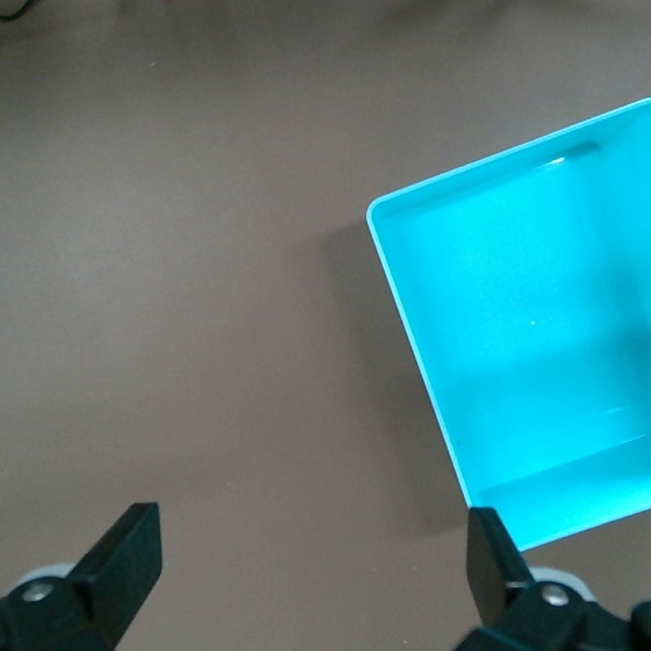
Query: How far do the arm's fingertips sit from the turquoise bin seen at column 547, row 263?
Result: 41.6 cm
